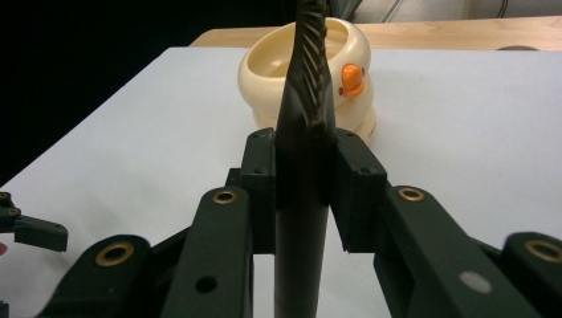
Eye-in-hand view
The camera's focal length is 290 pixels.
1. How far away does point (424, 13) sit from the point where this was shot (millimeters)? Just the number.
1587
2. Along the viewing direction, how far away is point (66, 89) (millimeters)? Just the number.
845
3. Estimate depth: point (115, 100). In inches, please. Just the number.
19
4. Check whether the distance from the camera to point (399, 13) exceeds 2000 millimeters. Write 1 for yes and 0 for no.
0
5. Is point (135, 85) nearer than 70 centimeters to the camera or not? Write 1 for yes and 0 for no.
1
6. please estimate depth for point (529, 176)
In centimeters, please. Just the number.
20
